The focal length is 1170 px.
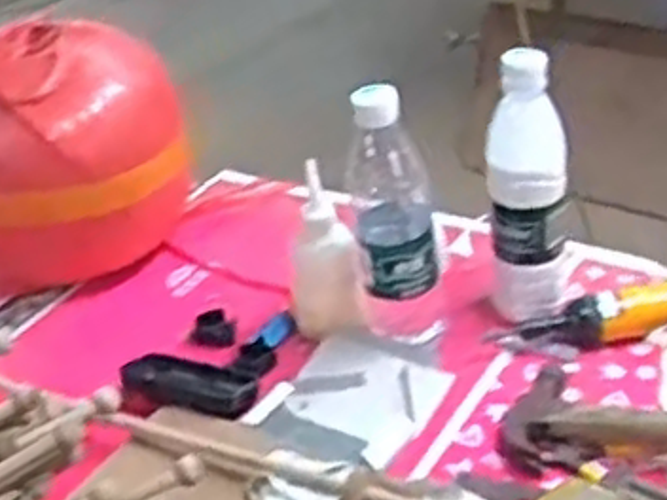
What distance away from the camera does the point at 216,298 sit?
1.024m

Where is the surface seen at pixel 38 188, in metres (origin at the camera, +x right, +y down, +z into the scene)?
(-0.239, -0.050, 0.976)

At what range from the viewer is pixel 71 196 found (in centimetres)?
97.0

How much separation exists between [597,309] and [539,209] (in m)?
0.093

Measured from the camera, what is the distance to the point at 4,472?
2.261 ft

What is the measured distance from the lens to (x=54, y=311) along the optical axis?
1.049 metres

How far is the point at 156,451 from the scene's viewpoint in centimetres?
84.9

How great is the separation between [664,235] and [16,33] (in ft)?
4.314

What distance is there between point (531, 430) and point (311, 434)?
161 millimetres

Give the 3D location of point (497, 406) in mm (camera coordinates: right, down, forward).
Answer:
(121, 115, 855)

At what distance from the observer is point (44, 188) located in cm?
97.2

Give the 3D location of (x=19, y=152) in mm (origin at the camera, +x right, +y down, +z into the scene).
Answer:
(-252, -78, 969)

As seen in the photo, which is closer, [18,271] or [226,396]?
[226,396]

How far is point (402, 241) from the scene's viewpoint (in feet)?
2.855

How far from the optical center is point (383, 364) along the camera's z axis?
0.898 m

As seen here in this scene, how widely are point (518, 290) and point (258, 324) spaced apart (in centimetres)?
21.8

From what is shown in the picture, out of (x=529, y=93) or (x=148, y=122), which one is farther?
(x=148, y=122)

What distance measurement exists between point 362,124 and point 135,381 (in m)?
0.267

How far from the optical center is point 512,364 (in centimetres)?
88.7

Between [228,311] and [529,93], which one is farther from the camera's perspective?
[228,311]

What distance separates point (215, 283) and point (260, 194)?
167mm
